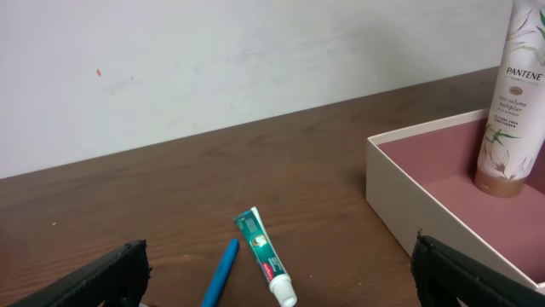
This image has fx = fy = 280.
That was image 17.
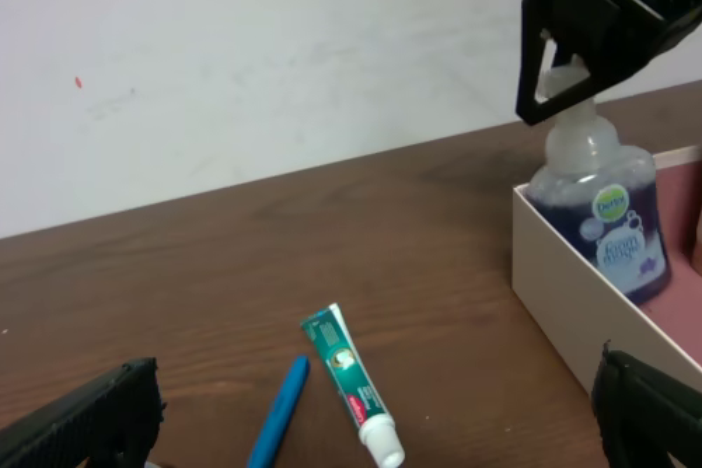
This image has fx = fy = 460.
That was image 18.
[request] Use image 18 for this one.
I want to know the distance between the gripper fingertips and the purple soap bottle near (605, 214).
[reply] 228 mm
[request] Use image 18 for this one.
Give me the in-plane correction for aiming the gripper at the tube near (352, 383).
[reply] 9 mm to the left and 145 mm down
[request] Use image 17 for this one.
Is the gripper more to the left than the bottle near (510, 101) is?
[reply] yes
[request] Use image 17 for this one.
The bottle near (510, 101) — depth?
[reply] 274 mm
